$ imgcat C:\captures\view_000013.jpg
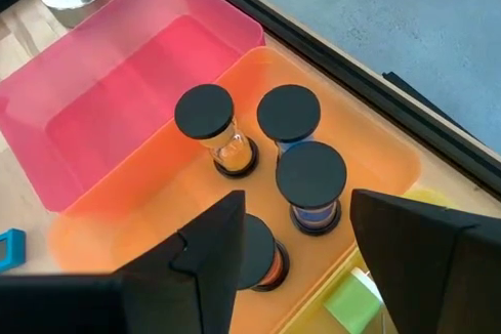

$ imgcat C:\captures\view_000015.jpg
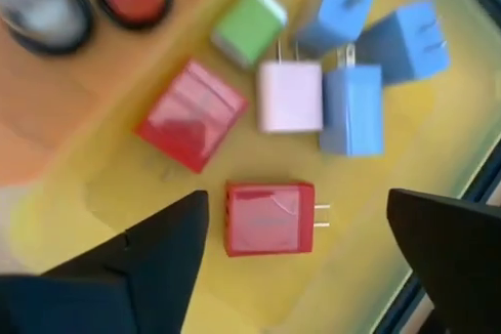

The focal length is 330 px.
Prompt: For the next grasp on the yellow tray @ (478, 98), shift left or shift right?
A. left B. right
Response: B

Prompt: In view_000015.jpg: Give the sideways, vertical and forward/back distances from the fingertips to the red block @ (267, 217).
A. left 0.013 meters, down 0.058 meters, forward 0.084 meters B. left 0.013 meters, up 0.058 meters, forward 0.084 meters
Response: A

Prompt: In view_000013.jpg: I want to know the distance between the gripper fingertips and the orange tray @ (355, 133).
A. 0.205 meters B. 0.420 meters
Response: A

